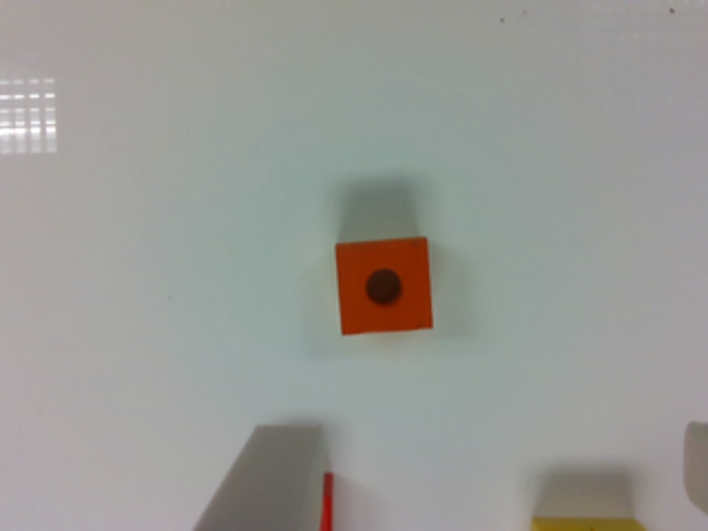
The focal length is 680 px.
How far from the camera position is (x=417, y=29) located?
1.041ft

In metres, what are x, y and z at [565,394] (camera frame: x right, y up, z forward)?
(0.097, -0.061, 0.317)

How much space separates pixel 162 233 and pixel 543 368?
0.189 m

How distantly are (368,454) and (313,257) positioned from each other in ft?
0.315

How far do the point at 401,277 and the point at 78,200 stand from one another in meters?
0.157

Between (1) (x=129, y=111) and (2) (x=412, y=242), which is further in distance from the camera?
(1) (x=129, y=111)

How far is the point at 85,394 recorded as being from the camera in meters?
0.321

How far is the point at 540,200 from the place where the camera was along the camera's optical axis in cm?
31.8

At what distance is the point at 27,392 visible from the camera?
1.056 ft

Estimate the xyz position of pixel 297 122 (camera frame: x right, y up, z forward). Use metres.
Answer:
(-0.027, 0.067, 0.319)

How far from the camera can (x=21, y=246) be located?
321mm

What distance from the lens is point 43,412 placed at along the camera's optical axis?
1.055 ft

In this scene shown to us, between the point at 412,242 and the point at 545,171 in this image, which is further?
the point at 545,171

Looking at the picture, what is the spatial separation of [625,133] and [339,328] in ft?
0.527

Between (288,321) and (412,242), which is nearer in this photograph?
(412,242)

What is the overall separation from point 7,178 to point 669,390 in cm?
32.3

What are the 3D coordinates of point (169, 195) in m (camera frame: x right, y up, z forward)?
(-0.088, 0.032, 0.320)

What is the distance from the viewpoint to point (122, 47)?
1.045 feet

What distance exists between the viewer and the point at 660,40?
1.039 ft

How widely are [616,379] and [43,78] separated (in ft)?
0.988

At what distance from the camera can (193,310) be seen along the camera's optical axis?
32.0cm
